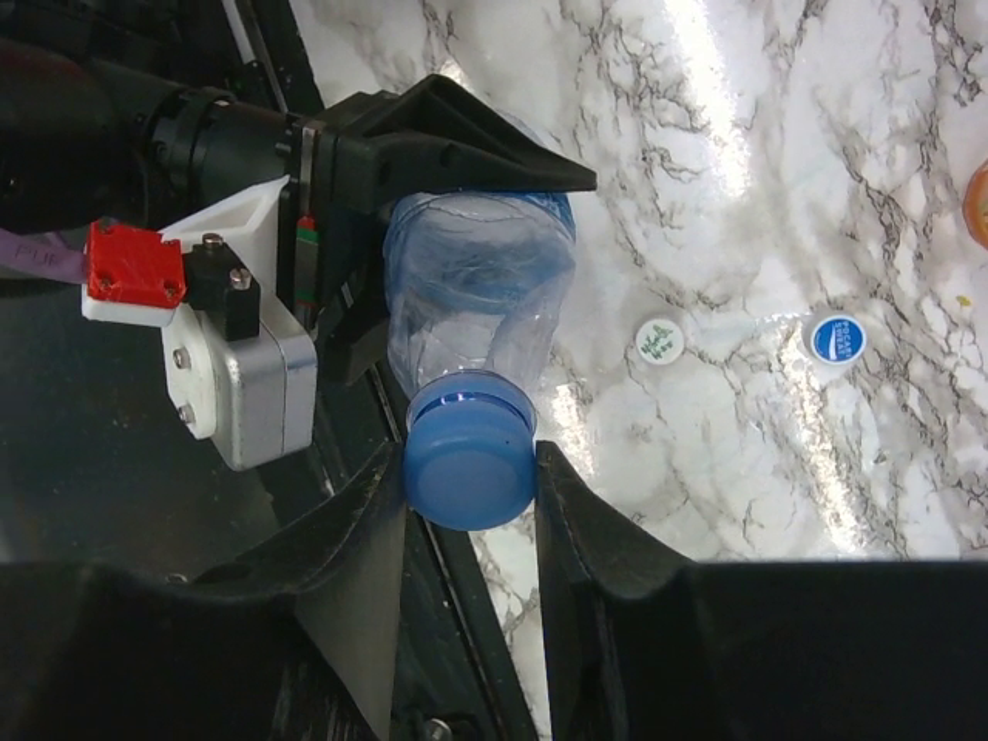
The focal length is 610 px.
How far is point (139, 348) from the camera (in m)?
0.51
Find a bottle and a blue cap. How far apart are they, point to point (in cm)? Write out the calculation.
Bottle: pixel (479, 277), depth ≈ 19.1 cm
Blue cap: pixel (471, 420), depth ≈ 13.7 cm
Gap in the image plane ≈ 4.1 cm
Depth gap = 19.1 − 13.7 = 5.4 cm
Total distance = √(gap in the image plane² + depth gap²) = √(4.1² + 5.4²) = 6.8 cm
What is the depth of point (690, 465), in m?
0.39
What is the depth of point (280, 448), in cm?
17.5
